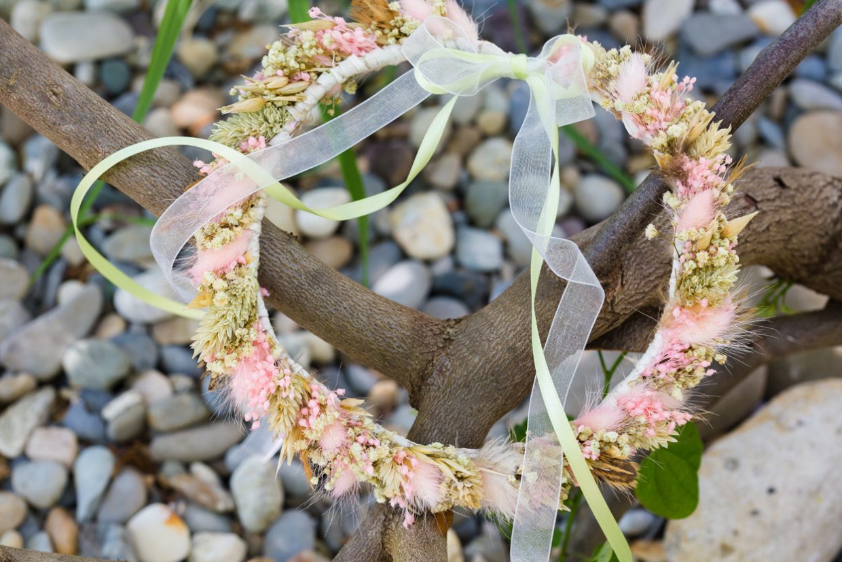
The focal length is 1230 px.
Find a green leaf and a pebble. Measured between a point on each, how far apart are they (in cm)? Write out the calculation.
Green leaf: at (672, 476), depth ≈ 46.7 cm
Pebble: at (196, 442), depth ≈ 58.7 cm
Offset in the image plane ≈ 20.3 cm
Depth offset = 58.7 - 46.7 = 12.0 cm
Straight-line distance = sqrt(offset in the image plane^2 + depth offset^2) = sqrt(20.3^2 + 12.0^2) = 23.6 cm
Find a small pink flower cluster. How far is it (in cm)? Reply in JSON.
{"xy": [255, 379], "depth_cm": 39.8}
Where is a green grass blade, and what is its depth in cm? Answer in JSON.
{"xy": [599, 158], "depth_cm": 58.0}
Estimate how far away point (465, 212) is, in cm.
67.8
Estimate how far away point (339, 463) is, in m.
0.40
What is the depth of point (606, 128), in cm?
70.2
